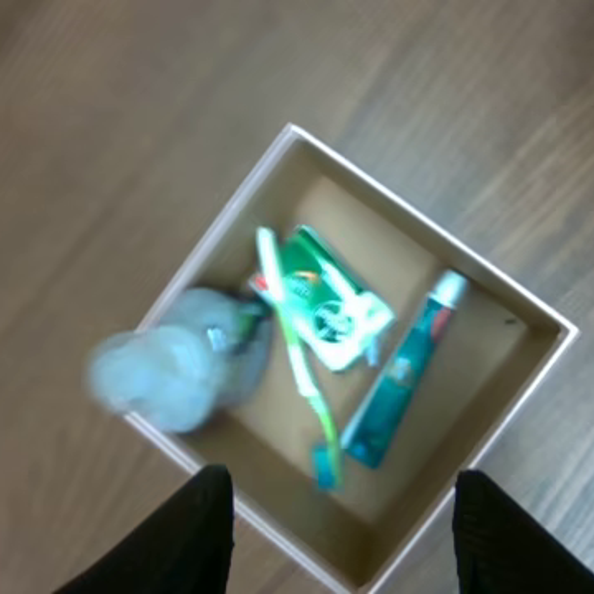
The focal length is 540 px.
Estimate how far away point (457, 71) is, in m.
0.381
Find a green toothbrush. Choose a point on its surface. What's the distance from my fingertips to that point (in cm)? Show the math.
Where the fingertips would meet: pixel (342, 488), depth ≈ 9.5 cm
Green toothbrush: pixel (329, 451), depth ≈ 37.6 cm
Ahead = object depth − fingertip depth = 37.6 − 9.5 = 28.1 cm
Right of the fingertips ≈ -1.2 cm
Down from the fingertips ≈ 7.3 cm
Distance = √(ahead² + right² + down²) = √(28.1² + (-1.2)² + 7.3²) = 29.1 cm
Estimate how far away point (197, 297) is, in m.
0.295
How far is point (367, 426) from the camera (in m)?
0.368
